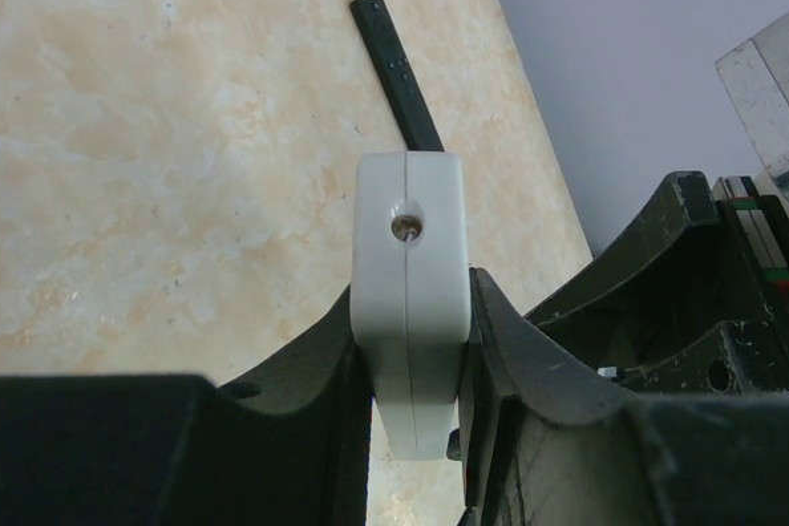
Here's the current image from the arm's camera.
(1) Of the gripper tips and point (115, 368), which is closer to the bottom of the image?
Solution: Point (115, 368).
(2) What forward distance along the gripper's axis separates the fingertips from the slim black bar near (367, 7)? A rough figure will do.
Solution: 35 cm.
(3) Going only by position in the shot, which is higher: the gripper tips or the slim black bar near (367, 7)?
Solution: The slim black bar near (367, 7).
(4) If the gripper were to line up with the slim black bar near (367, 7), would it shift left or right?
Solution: Left.
